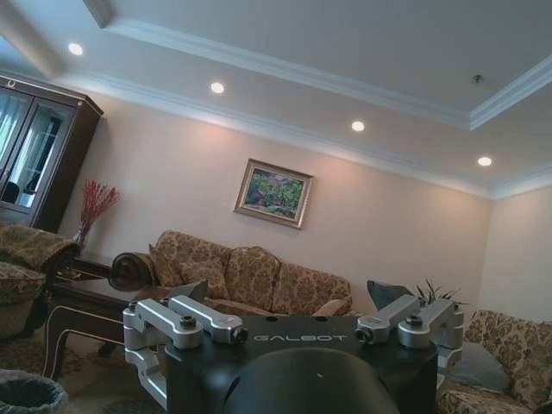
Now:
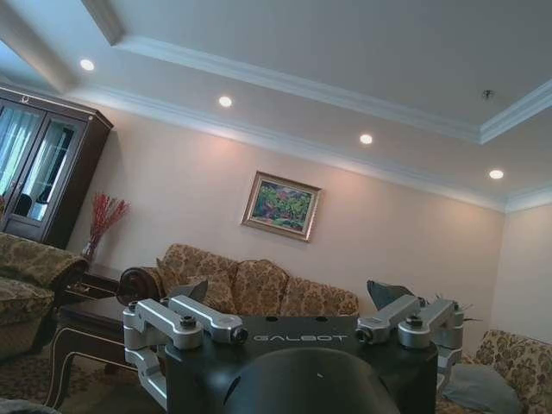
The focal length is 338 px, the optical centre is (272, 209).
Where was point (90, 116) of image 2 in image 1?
[80, 102]
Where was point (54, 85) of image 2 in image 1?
[42, 70]
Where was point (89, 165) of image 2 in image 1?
[79, 151]
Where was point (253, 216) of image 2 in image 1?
[245, 203]
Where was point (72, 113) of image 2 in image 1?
[61, 98]
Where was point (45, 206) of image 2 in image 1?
[33, 195]
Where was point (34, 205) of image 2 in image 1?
[22, 194]
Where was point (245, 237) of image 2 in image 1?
[237, 224]
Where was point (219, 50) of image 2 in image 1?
[211, 34]
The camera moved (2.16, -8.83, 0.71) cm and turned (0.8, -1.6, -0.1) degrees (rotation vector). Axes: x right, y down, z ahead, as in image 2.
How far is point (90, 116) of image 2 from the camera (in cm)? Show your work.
Same point in image 1: (80, 102)
Lens distortion: small
Without the rotation = (80, 102) rotated by (-0.8, 1.6, 0.1) degrees = (93, 108)
Shift in y = 108 - 116 = -8 px, too small to triangulate
Depth ≈ 342.1 cm
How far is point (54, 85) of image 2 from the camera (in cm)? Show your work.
Same point in image 1: (42, 70)
Lens distortion: small
Without the rotation = (42, 70) rotated by (-0.8, 1.6, 0.1) degrees = (57, 78)
Shift in y = 78 - 85 = -7 px, too small to triangulate
Depth ≈ 372.5 cm
